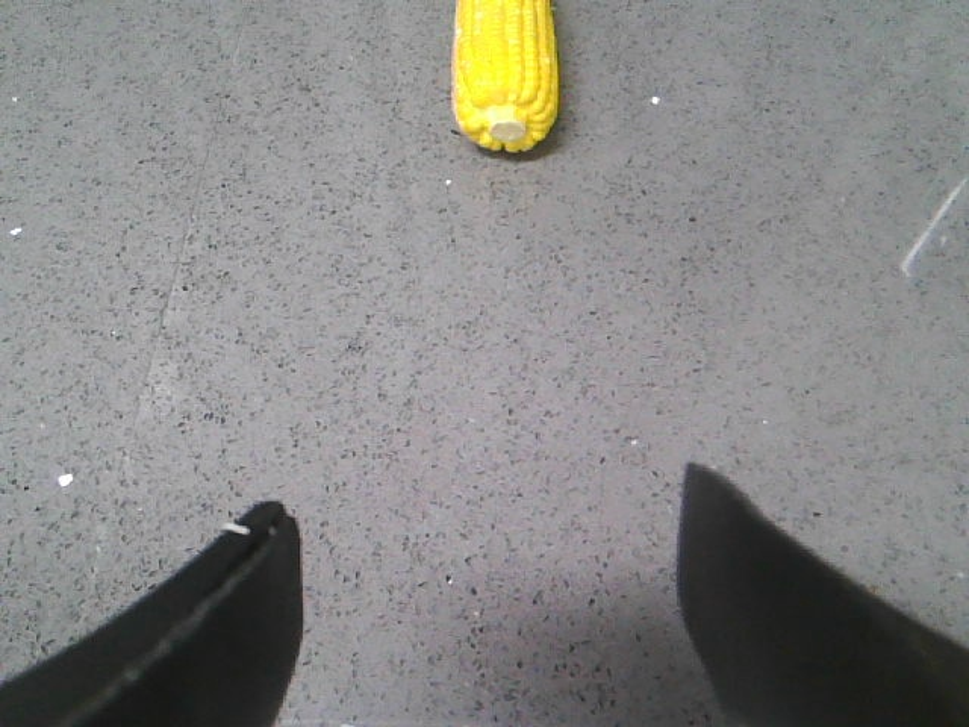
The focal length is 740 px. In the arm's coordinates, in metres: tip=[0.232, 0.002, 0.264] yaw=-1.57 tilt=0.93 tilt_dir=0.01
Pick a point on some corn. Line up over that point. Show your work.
Corn: pixel (506, 61)
Spot straight below the gripper: (508, 699)
Offset right in the image: about 0.009 m
Offset up in the image: about 0.262 m
Image right, in the arm's axes = (cos(yaw), sin(yaw)) = (cos(-1.57), sin(-1.57)) = (0.001, -1.000)
Image up, in the arm's axes = (-sin(yaw), cos(yaw)) = (1.000, 0.001)
Move = offset right * image right + offset up * image up = 0.009 * (0.001, -1.000) + 0.262 * (1.000, 0.001) = (0.262, -0.009) m
New position = tip + move = (0.232, 0.002) + (0.262, -0.009) = (0.494, -0.007) m
Length of the move = sqrt(0.262^2 + (-0.009)^2) = 0.262 m
Lined up before moving (within 0.02 m)? 0.262 >= 0.02, so no
